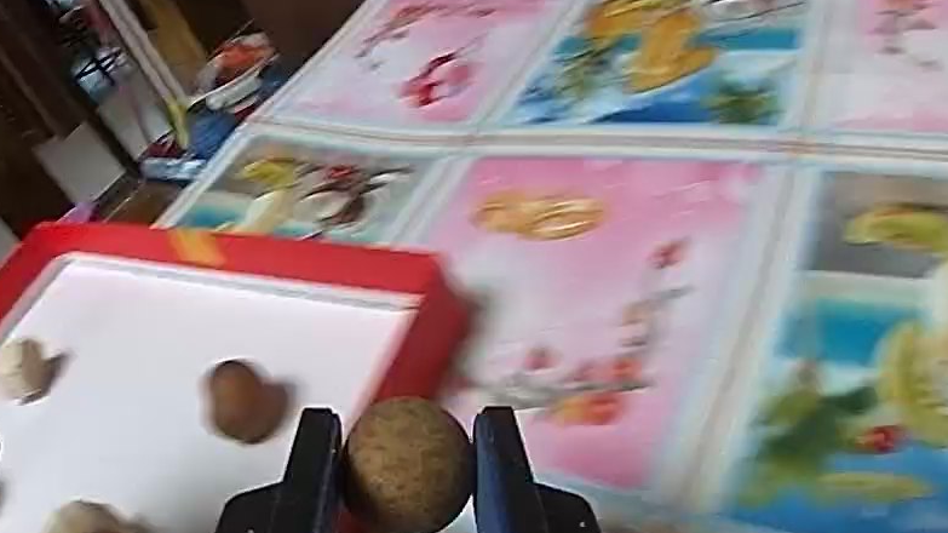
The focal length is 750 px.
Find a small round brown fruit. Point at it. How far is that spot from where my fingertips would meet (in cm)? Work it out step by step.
Where the fingertips would meet: pixel (406, 451), depth ≈ 12.9 cm
Small round brown fruit: pixel (243, 406), depth ≈ 22.8 cm
Ahead = object depth - fingertip depth = 22.8 - 12.9 = 9.9 cm
Right of the fingertips ≈ -5.0 cm
Down from the fingertips ≈ 1.4 cm
Total distance = sqrt(ahead^2 + right^2 + down^2) = sqrt(9.9^2 + (-5.0)^2 + 1.4^2) = 11.2 cm
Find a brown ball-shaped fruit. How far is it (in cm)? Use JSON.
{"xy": [412, 471], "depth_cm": 11.1}
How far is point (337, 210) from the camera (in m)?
0.331
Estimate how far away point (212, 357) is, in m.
0.275
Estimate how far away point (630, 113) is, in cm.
28.8
